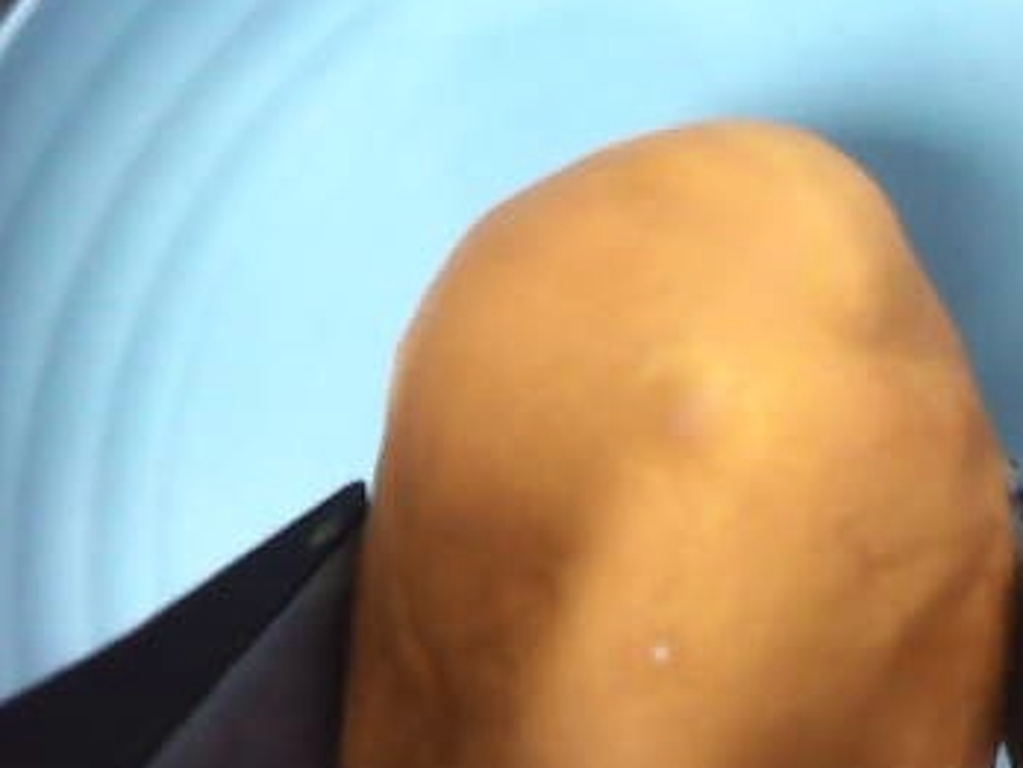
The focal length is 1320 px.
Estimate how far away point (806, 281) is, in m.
0.102
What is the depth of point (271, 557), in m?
0.111
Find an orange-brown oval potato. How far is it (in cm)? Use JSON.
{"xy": [692, 551], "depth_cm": 9.1}
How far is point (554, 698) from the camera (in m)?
0.089
